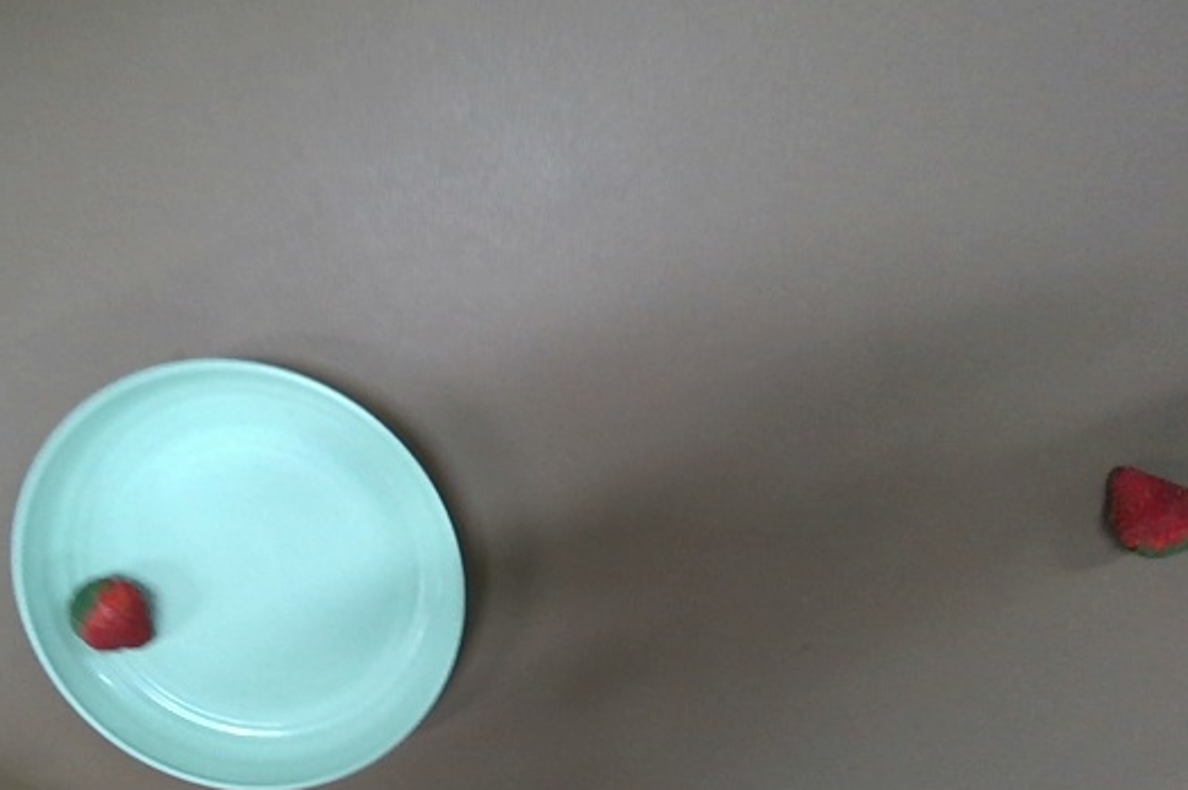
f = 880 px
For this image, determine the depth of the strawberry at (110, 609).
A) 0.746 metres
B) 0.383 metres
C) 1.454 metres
B)
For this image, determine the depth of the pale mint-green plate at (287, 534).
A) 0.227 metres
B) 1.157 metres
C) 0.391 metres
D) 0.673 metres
C)
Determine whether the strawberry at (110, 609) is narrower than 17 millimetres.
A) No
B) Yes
A)
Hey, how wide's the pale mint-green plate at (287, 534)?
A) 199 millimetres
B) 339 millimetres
A)
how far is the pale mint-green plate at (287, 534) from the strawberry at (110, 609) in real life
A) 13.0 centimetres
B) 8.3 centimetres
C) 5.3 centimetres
B)
